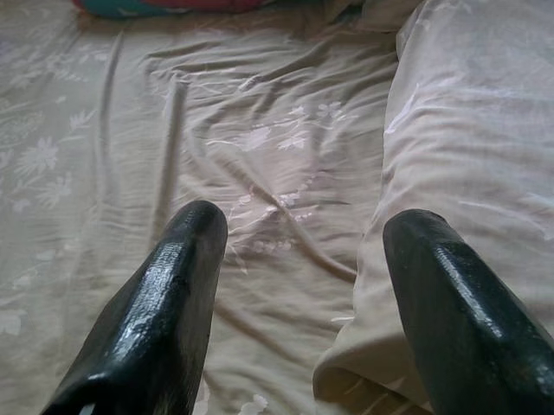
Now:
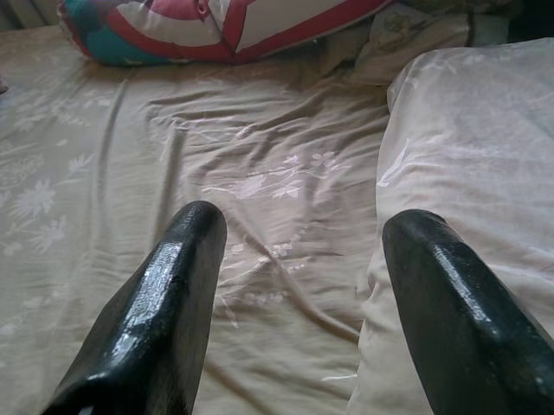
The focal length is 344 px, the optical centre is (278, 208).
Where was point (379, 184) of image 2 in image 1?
[387, 132]
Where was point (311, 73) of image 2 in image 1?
[315, 21]
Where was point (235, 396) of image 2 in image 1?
[247, 337]
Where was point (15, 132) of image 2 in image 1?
[11, 90]
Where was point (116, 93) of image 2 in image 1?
[112, 47]
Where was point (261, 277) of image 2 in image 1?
[270, 225]
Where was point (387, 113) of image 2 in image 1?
[395, 60]
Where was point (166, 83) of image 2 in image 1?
[164, 35]
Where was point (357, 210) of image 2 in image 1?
[365, 159]
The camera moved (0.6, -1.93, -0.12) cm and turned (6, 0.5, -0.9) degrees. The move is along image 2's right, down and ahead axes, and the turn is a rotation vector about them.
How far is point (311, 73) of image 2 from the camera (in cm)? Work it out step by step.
Same point in image 1: (315, 21)
Lens distortion: small
With the camera's turn undone = (315, 21) rotated by (-6, -0.5, 0.9) degrees = (313, 66)
Disparity in y = 66 - 73 = -7 px, too small to triangulate
Depth ≈ 76.3 cm
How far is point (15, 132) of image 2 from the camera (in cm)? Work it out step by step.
Same point in image 1: (11, 90)
Lens distortion: small
With the camera's turn undone = (11, 90) rotated by (-6, -0.5, 0.9) degrees = (16, 124)
Disparity in y = 124 - 132 = -8 px, too small to triangulate
Depth ≈ 78.0 cm
